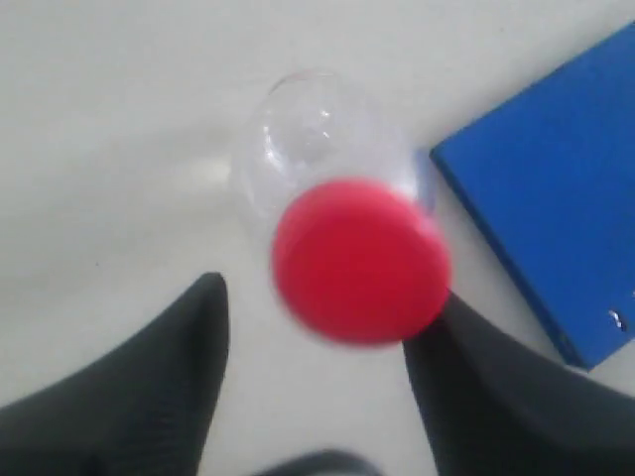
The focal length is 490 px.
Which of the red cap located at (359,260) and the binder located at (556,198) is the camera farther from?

binder

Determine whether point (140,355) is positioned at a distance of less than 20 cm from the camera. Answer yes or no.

Yes.

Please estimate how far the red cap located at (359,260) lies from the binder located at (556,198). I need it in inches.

10.3

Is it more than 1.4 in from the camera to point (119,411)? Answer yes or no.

Yes.

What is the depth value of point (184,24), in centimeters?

35.0

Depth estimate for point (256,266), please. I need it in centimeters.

31.4

